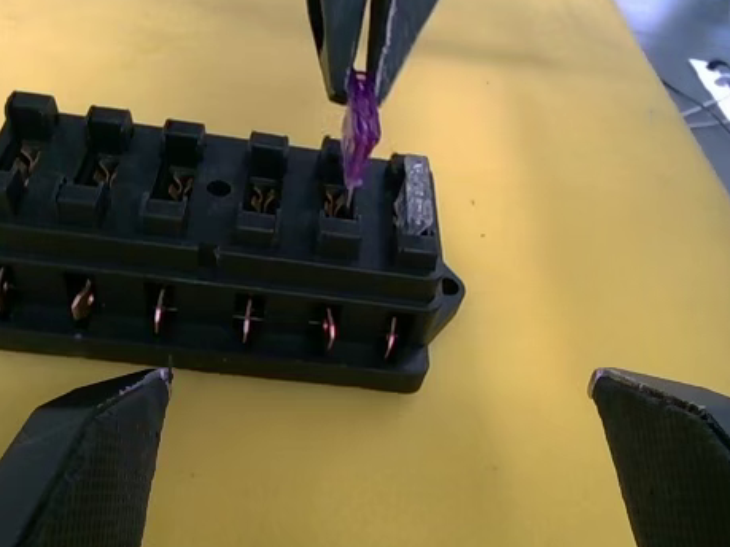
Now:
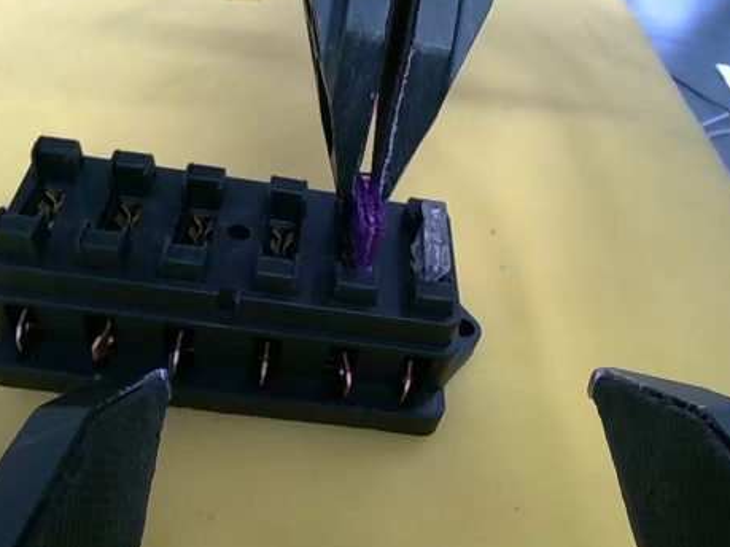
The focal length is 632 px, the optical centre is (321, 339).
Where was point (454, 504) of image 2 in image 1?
[436, 462]
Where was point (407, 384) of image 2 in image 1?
[391, 340]
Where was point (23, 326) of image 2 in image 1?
[0, 286]
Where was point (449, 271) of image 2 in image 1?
[431, 224]
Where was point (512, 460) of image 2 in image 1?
[494, 419]
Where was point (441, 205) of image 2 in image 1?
[423, 160]
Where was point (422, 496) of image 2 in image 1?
[404, 454]
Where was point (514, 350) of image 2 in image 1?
[495, 314]
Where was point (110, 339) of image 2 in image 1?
[90, 298]
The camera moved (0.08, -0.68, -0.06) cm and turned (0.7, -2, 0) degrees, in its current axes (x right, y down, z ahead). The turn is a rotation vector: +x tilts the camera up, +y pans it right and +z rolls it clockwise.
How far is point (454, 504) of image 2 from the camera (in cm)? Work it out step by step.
Same point in image 1: (436, 462)
Lens distortion: small
Corrected for the turn = (436, 462) rotated by (-0.7, 2, 0) degrees = (459, 471)
Parallax in y = 471 − 504 = -33 px
Pixels from centre = 471 − 339 = 132 px
Depth = (focal length × move down − pixels from centre × move ahead) / parallax = (632 × (-0.68) − 132 × (-0.06)) / (-33) = (-429.76 − (-7.92)) / (-33) = -421.84 / (-33) = 12.8 cm
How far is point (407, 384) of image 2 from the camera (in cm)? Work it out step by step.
Same point in image 1: (391, 340)
Lens distortion: small
Corrected for the turn = (391, 340) rotated by (-0.7, 2, 0) degrees = (413, 348)
Parallax in y = 348 − 384 = -36 px
Pixels from centre = 348 − 339 = 9 px
Depth = (focal length × move down − pixels from centre × move ahead) / parallax = (632 × (-0.68) − 9 × (-0.06)) / (-36) = (-429.76 − (-0.54)) / (-36) = -429.22 / (-36) = 11.9 cm
